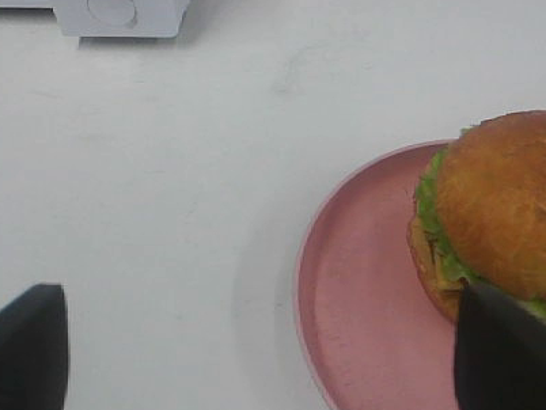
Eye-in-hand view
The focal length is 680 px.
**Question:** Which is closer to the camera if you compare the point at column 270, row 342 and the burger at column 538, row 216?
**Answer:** Looks like the burger at column 538, row 216.

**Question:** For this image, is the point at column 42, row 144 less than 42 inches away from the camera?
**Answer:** Yes.

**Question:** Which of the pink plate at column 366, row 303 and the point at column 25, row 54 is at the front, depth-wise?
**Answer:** It looks like the pink plate at column 366, row 303 is nearer.

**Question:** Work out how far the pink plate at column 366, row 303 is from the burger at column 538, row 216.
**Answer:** About 5 inches.

